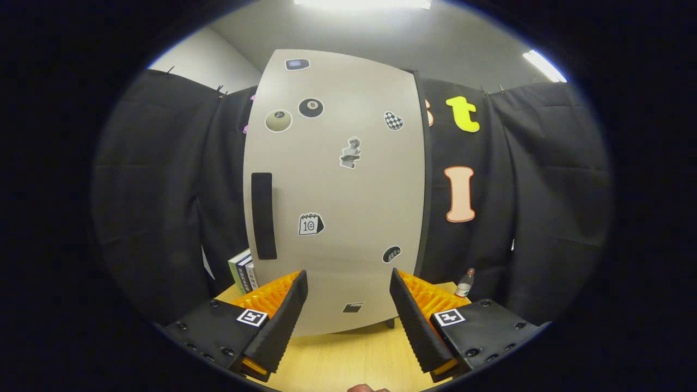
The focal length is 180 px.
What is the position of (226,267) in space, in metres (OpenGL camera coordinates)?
(-0.695, -0.407, -0.740)

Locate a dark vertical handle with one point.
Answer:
(263, 216)

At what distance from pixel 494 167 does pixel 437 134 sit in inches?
13.40

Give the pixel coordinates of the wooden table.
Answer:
(348, 359)

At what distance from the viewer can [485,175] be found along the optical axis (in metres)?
0.669

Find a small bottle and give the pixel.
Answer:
[464, 283]

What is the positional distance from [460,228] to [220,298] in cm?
117.3

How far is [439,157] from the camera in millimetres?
689

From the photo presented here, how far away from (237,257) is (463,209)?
98.7cm

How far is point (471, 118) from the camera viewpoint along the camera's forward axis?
25.36 inches

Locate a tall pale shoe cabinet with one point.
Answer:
[337,190]

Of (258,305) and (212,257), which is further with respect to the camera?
(212,257)

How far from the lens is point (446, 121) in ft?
2.180

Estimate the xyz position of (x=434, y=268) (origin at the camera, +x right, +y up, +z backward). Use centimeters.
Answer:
(39.1, -36.0, -74.7)

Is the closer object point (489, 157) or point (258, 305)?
point (258, 305)

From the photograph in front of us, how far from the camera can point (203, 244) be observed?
2.386 ft

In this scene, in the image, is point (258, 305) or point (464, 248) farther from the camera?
point (464, 248)

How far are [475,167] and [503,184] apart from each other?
199mm

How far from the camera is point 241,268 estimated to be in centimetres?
51.0

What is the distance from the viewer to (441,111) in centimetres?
66.0

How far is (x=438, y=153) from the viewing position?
27.07 inches
